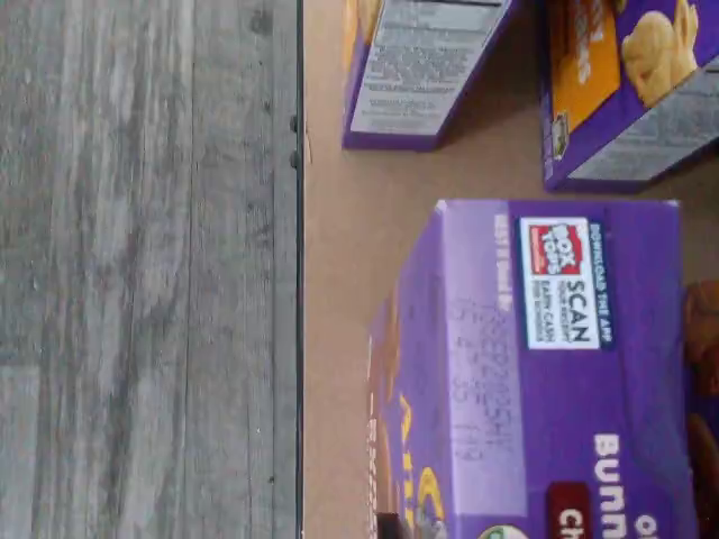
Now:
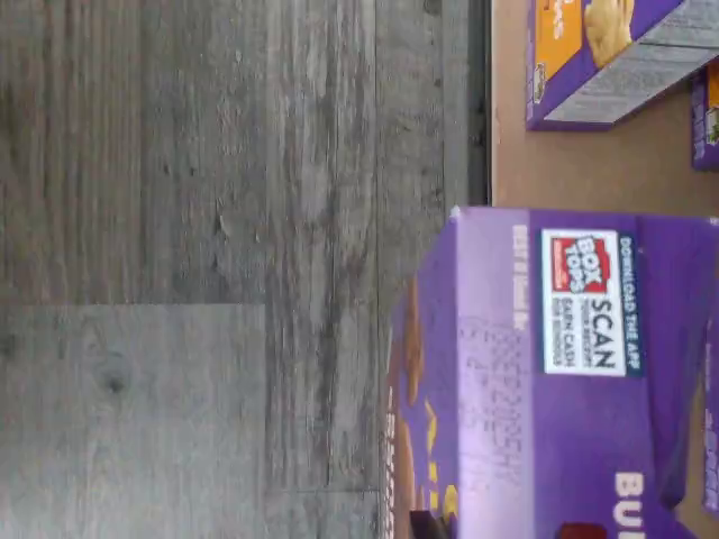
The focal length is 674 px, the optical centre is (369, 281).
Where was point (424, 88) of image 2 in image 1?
[250, 112]
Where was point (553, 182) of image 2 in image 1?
[375, 207]
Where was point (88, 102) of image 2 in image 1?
out of view
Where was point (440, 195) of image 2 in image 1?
[269, 233]
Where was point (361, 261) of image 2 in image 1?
[168, 311]
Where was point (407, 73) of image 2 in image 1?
[230, 96]
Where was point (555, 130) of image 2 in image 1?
[375, 147]
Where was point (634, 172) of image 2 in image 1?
[472, 195]
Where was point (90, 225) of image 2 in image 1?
out of view
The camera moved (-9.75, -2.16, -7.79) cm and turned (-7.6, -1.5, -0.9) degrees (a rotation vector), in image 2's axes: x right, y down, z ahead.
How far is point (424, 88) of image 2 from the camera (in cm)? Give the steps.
In image 1: (250, 112)
Lens distortion: small
Without the rotation = (250, 112) rotated by (7.6, 1.5, 0.9) degrees = (267, 12)
Disparity in x = 267 - 424 = -157 px
Pixels from centre = 267 - 369 = -102 px
Depth = (focal length * move right - pixels from centre * move ahead) / disparity = (674 * (-9.75) - (-102) * (-7.79)) / (-157) = (-6571.5 - 794.58) / (-157) = -7366.08 / (-157) = 46.9 cm
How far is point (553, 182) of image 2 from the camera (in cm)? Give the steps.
In image 1: (375, 207)
Lens distortion: small
Without the rotation = (375, 207) rotated by (7.6, 1.5, 0.9) degrees = (395, 115)
Disparity in x = 395 - 553 = -158 px
Pixels from centre = 395 - 369 = 26 px
Depth = (focal length * move right - pixels from centre * move ahead) / disparity = (674 * (-9.75) - 26 * (-7.79)) / (-158) = (-6571.5 - (-202.54)) / (-158) = -6368.96 / (-158) = 40.3 cm
